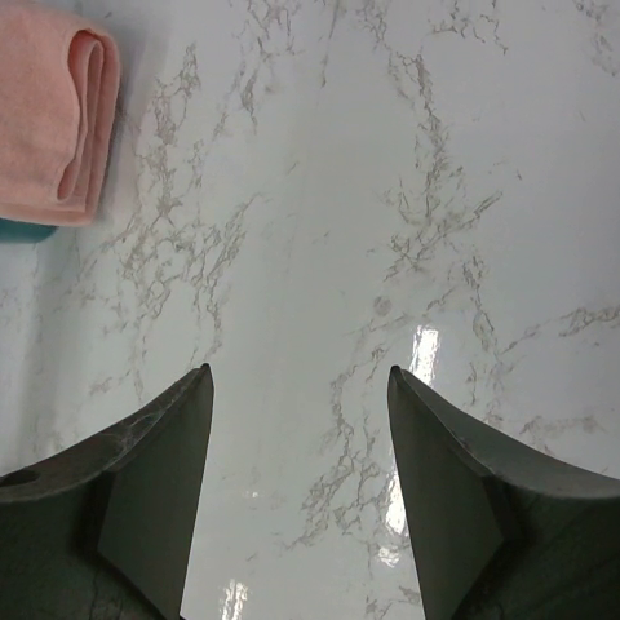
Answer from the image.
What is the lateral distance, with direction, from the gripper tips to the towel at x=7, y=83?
0.257 metres left

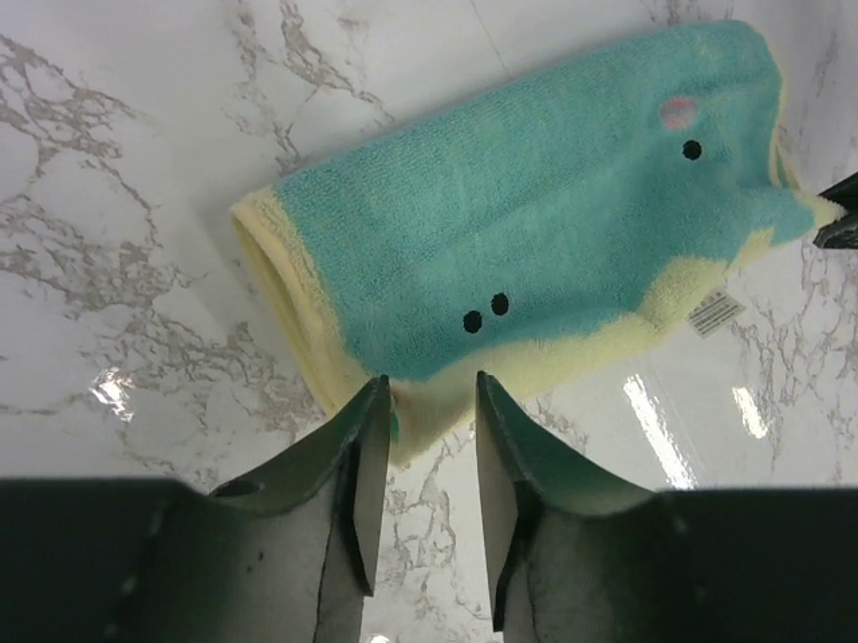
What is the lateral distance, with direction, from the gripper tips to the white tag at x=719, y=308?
0.156 metres right

